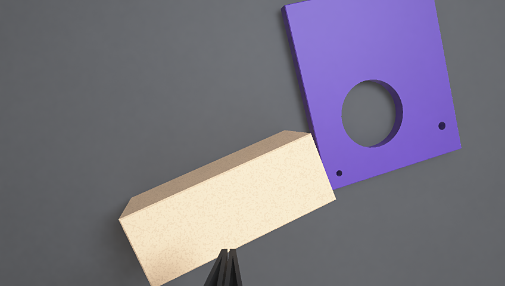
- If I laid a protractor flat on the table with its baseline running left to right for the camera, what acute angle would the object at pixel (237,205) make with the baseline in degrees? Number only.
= 23
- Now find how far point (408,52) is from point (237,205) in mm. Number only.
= 164
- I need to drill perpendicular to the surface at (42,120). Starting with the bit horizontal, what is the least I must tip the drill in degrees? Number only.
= 90
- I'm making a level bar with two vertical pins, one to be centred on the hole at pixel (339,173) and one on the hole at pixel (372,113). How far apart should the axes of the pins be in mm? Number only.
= 48
